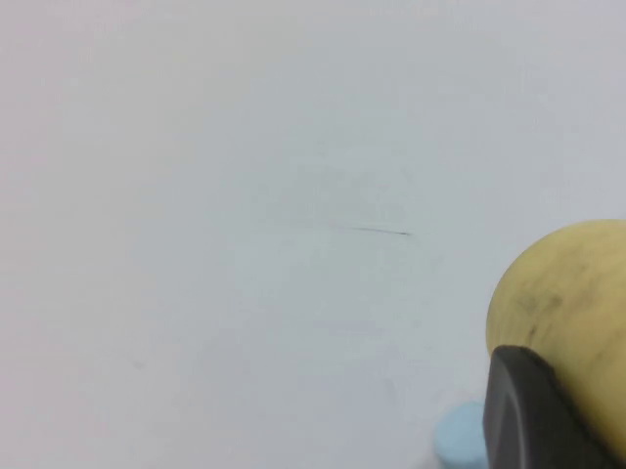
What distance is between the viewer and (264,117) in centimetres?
31.5

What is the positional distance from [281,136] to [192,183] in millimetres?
52

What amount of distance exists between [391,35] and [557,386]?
0.270m

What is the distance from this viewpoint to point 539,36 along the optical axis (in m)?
0.330

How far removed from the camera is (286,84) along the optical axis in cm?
32.1

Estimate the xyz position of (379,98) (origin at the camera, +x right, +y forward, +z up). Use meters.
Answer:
(0.034, 0.315, 0.075)

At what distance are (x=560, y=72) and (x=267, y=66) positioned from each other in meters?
0.158

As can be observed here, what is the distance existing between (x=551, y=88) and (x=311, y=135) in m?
0.130

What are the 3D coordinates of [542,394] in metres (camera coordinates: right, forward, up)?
(0.035, 0.093, -0.024)

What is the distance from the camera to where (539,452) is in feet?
0.256

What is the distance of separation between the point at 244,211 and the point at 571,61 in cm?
19.4

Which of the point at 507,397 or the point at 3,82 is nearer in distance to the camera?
the point at 507,397

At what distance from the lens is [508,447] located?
0.101m

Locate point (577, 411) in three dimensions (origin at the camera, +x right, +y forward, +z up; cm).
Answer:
(3.9, 8.9, -2.5)

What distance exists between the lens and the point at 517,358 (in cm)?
10.5

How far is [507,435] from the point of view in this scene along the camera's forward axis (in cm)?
10.0

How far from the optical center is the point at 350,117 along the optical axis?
12.24 inches

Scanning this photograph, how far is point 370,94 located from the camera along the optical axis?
31.5 centimetres

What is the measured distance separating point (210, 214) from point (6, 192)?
10.9 cm

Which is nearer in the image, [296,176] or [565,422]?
[565,422]

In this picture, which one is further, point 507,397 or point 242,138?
point 242,138
